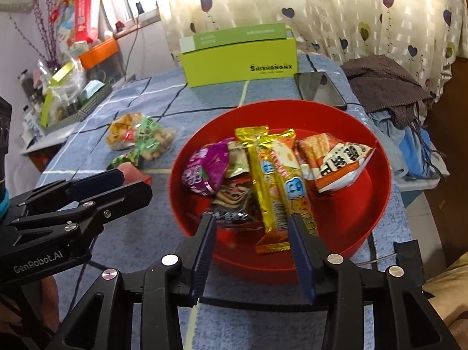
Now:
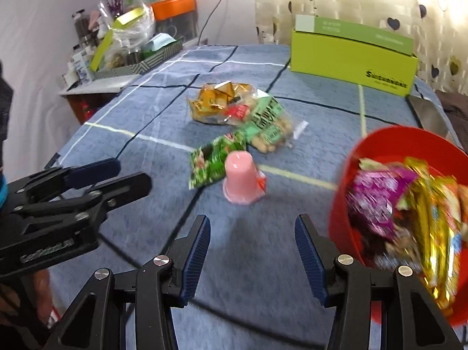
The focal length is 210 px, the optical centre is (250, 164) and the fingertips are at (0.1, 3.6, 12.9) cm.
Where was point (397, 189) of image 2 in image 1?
[207, 155]
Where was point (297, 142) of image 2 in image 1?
[176, 145]
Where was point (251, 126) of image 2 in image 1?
[142, 143]
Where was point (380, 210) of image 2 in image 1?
[195, 174]
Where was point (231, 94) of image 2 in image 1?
[129, 123]
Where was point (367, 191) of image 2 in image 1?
[191, 165]
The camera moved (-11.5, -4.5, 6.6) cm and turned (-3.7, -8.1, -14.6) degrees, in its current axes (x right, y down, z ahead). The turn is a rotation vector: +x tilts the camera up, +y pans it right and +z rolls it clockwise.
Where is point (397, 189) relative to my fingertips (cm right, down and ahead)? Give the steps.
Same point in image 1: (207, 155)
Lens distortion: too large to triangulate
Estimated depth ≈ 12.7 cm
Right of the camera ≈ 10.8 cm
Down from the camera ≈ 1.9 cm
From the fingertips = (right, down, depth) − fingertips = (10.8, 1.9, 12.7) − (0.1, 3.6, 12.9) = (10.7, -1.7, -0.2) cm
Between the fingers? no
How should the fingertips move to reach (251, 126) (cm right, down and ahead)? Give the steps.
Same point in image 1: (142, 143)
Lens distortion: too large to triangulate
Estimated depth ≈ 24.9 cm
Right of the camera = (x − centre x) × depth ÷ focal length = (251 − 250) × 24.9 ÷ 210 = 0.1 cm
Down from the camera = (y − centre y) × depth ÷ focal length = (126 − 164) × 24.9 ÷ 210 = -4.5 cm
From the fingertips = (right, down, depth) − fingertips = (0.1, -4.5, 24.9) − (0.1, 3.6, 12.9) = (0.0, -8.1, 12.0) cm
Between the fingers? no
